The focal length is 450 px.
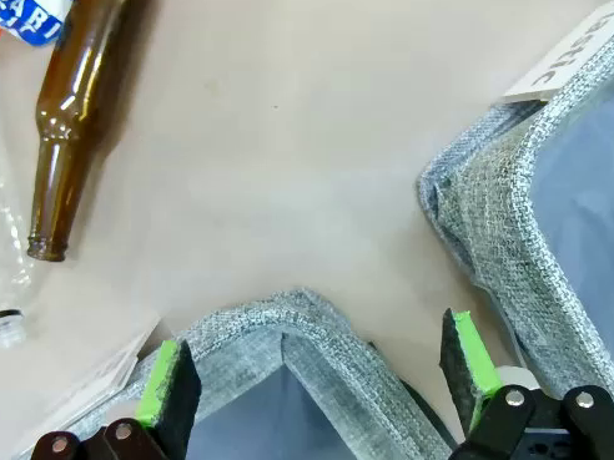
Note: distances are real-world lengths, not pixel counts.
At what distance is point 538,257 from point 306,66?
0.611ft

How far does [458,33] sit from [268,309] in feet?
0.655

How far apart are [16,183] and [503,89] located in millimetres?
336

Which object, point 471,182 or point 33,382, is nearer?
point 471,182

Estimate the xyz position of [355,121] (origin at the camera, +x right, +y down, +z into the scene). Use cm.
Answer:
(2.8, -6.2, 25.4)

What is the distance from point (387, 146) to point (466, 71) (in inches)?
2.68

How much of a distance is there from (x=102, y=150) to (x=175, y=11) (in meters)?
0.106

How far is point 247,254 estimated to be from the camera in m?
0.257

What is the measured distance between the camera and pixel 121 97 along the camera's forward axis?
0.902 ft

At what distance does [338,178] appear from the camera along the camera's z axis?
25.3 cm

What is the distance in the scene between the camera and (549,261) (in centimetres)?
12.3

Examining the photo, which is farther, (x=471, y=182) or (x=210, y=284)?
(x=210, y=284)

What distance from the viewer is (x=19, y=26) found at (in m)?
0.255

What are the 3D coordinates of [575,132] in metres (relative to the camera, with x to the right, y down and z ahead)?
(0.159, -0.056, 0.230)

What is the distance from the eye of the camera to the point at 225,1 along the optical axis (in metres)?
0.270

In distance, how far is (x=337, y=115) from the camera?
0.255 meters

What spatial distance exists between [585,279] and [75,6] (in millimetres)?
346

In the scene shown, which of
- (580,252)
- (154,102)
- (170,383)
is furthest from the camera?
(154,102)

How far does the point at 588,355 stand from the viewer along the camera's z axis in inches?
4.97

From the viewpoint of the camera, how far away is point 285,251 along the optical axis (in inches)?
10.01

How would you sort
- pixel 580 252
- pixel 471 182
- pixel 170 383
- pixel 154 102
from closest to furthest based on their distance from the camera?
pixel 170 383 < pixel 471 182 < pixel 580 252 < pixel 154 102

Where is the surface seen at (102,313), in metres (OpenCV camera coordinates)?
(-0.130, 0.054, 0.267)

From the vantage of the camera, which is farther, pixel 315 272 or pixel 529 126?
pixel 315 272
